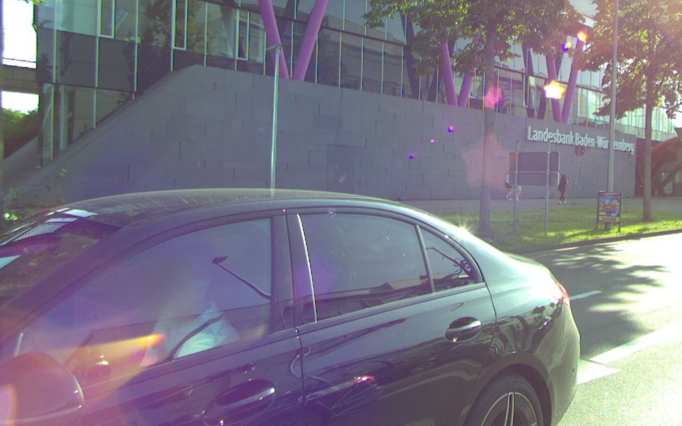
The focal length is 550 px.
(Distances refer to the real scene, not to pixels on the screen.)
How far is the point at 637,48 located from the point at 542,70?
17599 mm

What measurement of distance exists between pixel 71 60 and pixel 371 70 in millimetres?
13680

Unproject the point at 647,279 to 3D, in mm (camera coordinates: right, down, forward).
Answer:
(4811, 1007, 8436)

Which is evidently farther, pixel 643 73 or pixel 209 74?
pixel 643 73

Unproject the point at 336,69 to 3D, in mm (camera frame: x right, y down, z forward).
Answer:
(-219, -6664, 26031)

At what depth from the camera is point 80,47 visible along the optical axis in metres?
19.8

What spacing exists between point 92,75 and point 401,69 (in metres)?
15.0

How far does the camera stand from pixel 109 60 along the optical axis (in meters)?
20.3

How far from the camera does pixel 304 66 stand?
901 inches

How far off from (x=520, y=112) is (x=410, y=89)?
9747mm

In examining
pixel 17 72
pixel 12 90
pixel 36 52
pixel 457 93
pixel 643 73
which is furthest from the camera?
pixel 12 90

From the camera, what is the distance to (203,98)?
2013 cm

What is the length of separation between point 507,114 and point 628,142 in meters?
15.5

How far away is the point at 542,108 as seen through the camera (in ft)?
118

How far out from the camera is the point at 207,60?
22459mm

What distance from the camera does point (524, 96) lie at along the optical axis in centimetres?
3477

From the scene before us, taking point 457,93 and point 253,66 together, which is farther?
point 457,93

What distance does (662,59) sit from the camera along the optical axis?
1775 centimetres

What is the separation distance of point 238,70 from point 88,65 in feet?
17.3

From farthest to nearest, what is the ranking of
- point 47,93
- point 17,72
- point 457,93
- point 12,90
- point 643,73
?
point 12,90 → point 17,72 → point 457,93 → point 643,73 → point 47,93

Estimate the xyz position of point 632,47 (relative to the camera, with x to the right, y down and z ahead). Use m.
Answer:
(10.67, -5.85, 19.30)

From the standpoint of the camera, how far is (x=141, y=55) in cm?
2095

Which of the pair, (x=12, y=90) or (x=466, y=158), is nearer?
(x=466, y=158)
